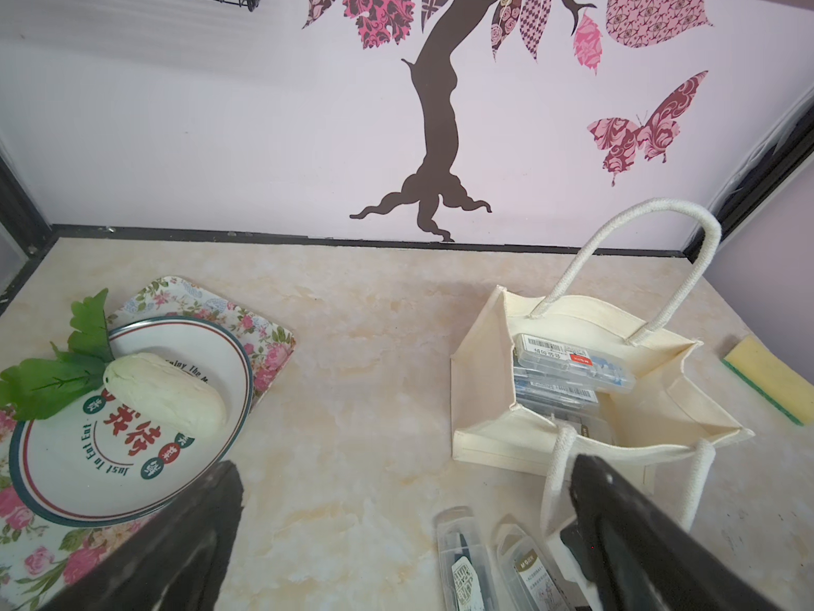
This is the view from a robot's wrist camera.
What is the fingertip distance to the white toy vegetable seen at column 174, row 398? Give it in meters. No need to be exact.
0.32 m.
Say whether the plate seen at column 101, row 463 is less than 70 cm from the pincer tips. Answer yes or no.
yes
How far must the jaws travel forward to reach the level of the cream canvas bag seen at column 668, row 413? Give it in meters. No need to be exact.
0.20 m ahead.
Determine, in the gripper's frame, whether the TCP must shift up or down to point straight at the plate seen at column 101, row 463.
For pointing at the plate seen at column 101, row 463, the required vertical shift in the gripper frame is down.
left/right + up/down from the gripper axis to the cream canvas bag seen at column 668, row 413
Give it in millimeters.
Aligning the claw with the cream canvas bag seen at column 668, row 413 in the gripper's own frame takes 267 mm to the right and 178 mm down.
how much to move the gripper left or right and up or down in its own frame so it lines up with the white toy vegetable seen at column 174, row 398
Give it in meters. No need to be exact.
Move 0.21 m to the left and 0.15 m down.
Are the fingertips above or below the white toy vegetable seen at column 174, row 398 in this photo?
In the photo, the fingertips are below the white toy vegetable seen at column 174, row 398.
